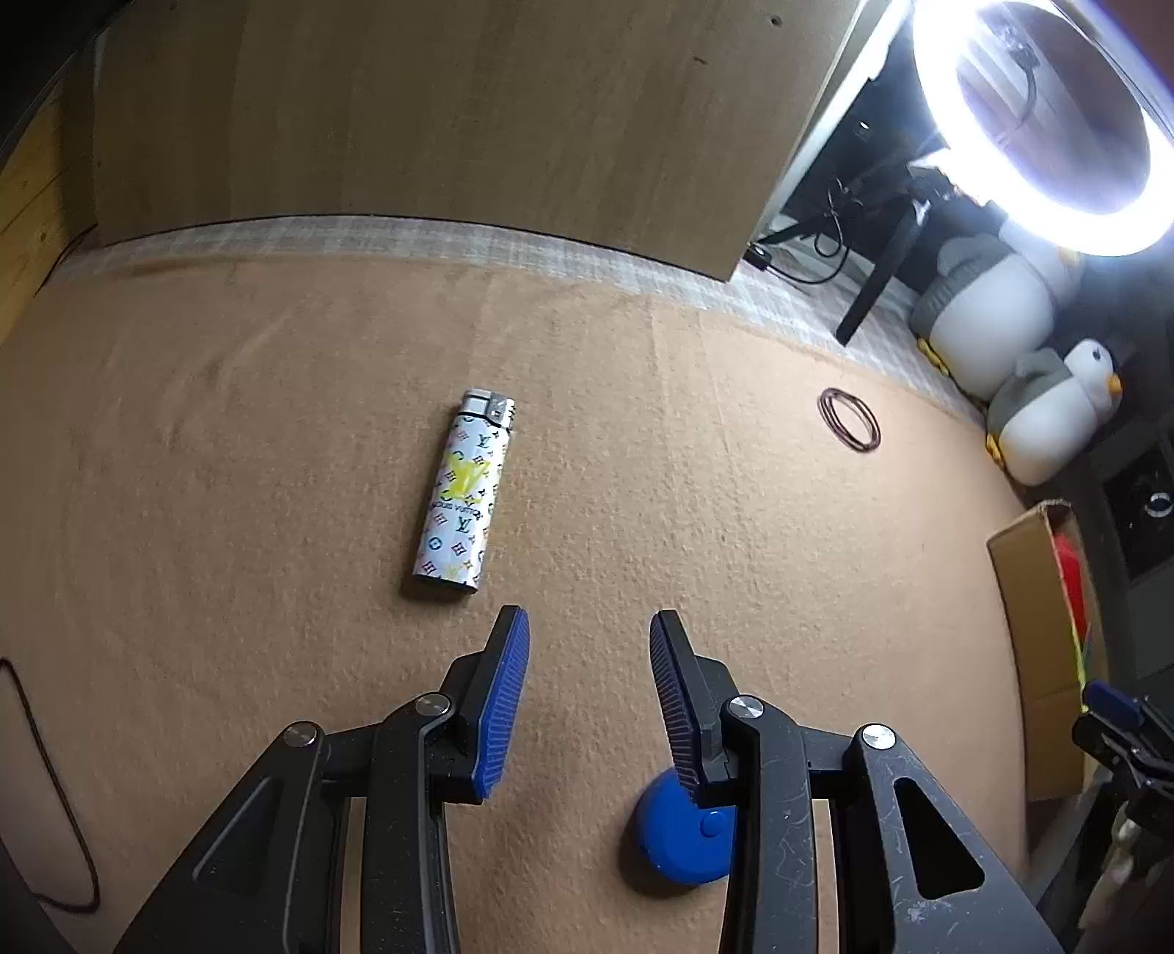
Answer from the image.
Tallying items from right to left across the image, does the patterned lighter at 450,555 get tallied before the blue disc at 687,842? no
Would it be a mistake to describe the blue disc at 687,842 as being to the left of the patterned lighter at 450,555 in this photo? yes
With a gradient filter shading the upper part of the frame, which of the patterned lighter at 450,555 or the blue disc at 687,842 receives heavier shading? the patterned lighter
